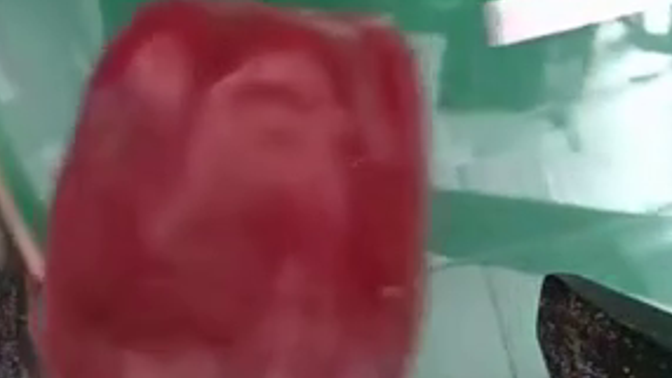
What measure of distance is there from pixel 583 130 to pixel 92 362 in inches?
4.45

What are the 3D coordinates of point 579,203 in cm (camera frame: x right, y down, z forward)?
(5.1, 0.3, 17.4)

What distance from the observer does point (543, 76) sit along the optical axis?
164 mm

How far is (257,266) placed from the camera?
0.10 meters

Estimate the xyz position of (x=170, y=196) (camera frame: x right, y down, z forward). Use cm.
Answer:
(-2.2, 0.1, 9.9)

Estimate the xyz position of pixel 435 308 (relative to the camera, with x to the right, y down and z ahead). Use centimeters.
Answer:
(2.2, 2.8, 18.4)

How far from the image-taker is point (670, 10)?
16.0 centimetres

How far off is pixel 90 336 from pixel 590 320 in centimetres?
6.6

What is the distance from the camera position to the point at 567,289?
110mm

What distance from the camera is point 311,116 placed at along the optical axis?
0.343ft

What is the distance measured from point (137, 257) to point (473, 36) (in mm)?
92

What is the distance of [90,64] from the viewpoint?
0.532 ft

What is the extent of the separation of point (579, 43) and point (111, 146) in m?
0.10

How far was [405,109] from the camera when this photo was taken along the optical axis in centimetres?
11.9

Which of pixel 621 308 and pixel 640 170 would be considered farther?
pixel 640 170

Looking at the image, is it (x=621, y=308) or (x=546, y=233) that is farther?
(x=546, y=233)

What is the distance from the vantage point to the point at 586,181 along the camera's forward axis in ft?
0.56

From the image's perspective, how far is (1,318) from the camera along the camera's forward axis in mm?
96

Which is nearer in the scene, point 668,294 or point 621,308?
point 621,308

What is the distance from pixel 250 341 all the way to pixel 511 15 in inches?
3.64
